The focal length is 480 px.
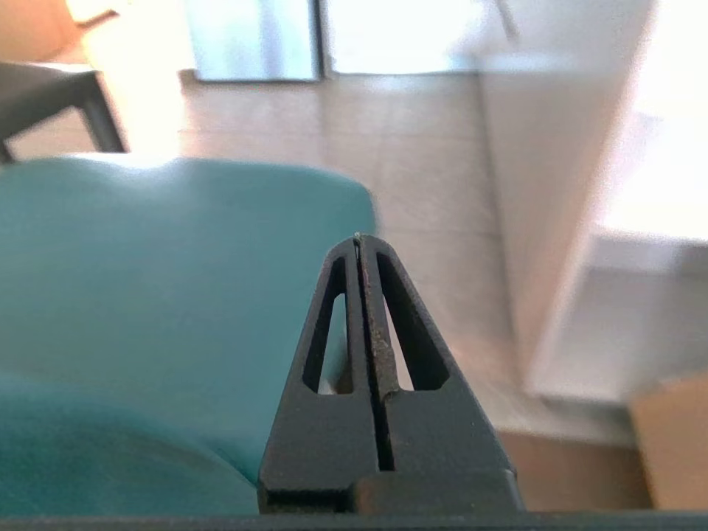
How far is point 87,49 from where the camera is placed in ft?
9.79

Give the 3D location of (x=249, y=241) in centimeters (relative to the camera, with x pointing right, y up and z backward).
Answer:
(-8.3, 1.9, -37.0)

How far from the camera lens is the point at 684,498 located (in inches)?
24.77

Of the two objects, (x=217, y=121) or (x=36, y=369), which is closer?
(x=36, y=369)

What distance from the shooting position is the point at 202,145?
186.1 centimetres

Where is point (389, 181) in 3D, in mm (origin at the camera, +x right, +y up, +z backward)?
(116, 285, -1605)

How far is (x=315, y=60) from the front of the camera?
2232 millimetres

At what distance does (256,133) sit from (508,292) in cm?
124.0

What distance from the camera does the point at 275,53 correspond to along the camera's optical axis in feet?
7.24

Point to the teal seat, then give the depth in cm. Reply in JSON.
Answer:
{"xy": [88, 295], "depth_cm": 32.5}

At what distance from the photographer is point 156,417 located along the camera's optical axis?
10.14 inches

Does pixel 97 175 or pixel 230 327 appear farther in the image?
pixel 97 175

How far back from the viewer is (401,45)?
7.273 feet

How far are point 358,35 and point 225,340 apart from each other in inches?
87.52

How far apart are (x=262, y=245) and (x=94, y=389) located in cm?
15.6

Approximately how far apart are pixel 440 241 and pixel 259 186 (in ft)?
3.23

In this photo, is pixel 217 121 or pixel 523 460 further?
pixel 217 121

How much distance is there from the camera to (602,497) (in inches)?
32.10
